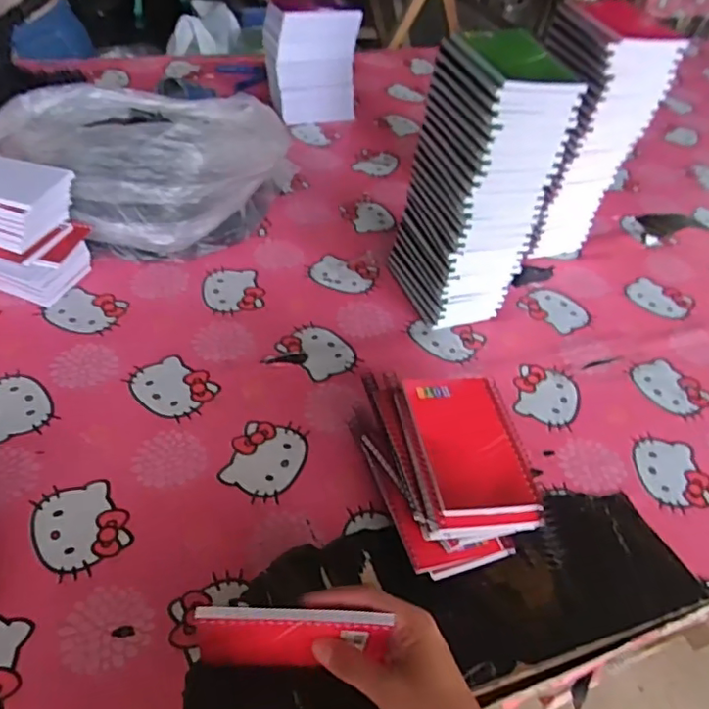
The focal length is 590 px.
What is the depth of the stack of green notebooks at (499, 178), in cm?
63.8
